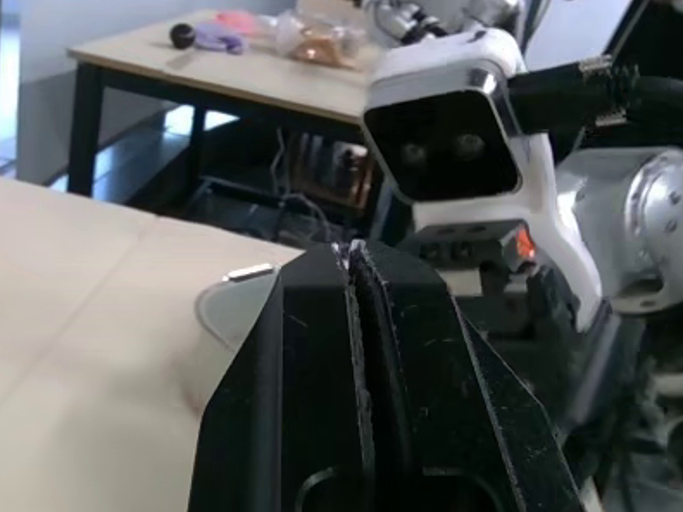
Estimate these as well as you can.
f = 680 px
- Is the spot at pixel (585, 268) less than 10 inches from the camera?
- yes
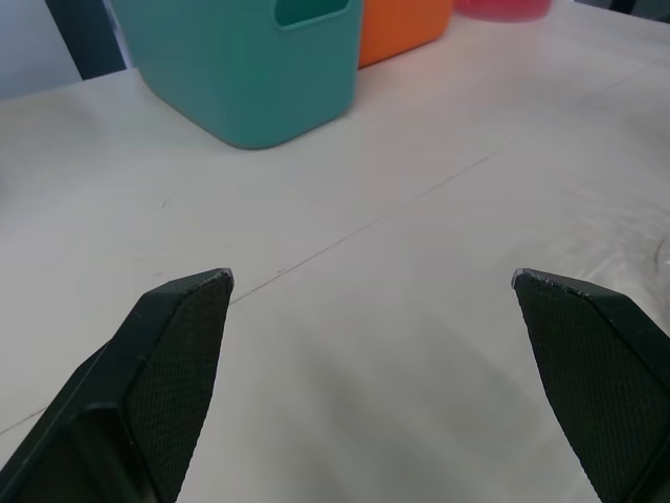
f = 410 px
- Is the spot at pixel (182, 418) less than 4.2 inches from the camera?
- yes
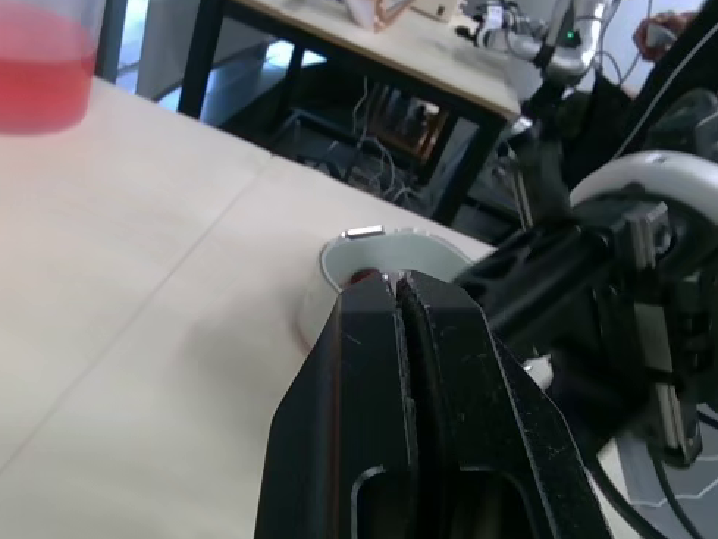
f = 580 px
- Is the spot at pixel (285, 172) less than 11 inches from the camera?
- no
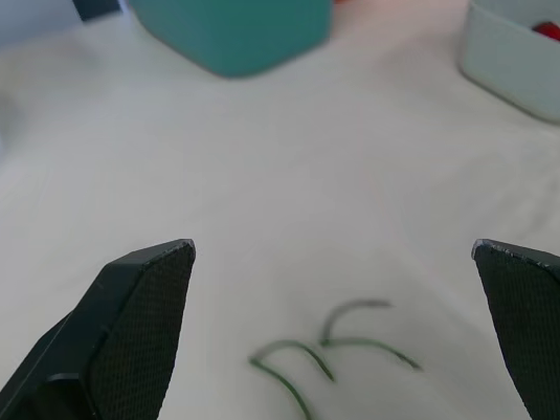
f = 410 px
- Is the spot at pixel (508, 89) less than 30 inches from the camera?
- yes
